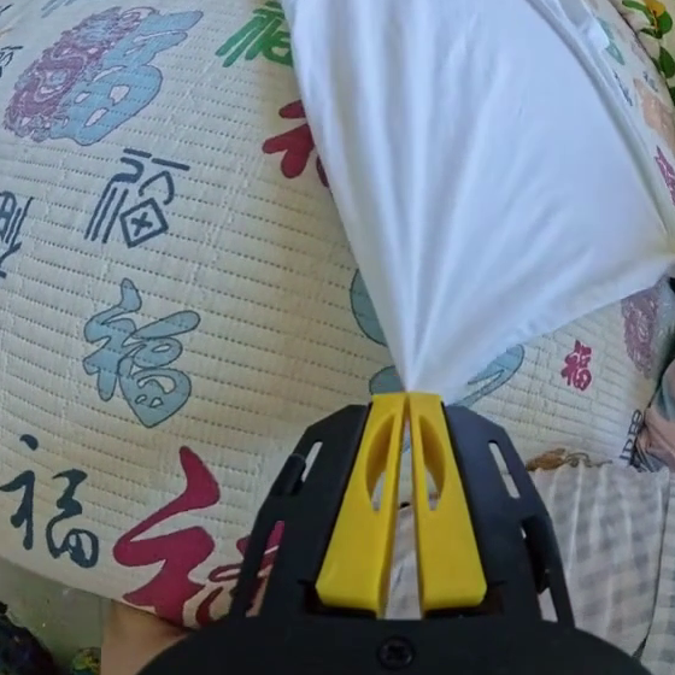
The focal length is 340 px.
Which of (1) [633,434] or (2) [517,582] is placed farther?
(1) [633,434]

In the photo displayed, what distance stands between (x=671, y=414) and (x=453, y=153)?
43.1 cm

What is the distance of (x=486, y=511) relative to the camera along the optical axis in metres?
0.066

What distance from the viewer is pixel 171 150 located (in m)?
0.227

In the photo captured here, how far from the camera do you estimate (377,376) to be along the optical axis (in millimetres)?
245

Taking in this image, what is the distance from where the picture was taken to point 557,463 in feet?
0.917

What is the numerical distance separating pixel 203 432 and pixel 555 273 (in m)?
0.332

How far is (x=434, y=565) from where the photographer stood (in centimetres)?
5.7

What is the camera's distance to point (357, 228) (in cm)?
22.4

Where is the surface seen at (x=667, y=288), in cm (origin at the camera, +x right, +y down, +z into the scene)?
(48.8, -9.7, 34.9)

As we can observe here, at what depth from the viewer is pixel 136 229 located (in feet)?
0.718

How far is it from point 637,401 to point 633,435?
0.047 metres

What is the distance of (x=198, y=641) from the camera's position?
0.141 feet

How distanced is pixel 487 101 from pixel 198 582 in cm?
50.0

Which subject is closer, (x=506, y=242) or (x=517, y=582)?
(x=517, y=582)

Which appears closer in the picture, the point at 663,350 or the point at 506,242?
the point at 506,242

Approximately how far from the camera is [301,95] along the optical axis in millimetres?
234

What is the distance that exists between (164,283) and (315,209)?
11.7cm

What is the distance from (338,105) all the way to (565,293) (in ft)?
0.868

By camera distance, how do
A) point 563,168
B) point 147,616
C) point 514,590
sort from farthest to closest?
point 563,168
point 147,616
point 514,590

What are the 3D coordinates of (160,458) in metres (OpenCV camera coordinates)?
(-0.127, 0.079, 0.214)

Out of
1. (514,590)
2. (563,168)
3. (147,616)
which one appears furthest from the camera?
(563,168)

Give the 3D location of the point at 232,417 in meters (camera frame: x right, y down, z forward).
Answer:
(-0.074, 0.053, 0.225)
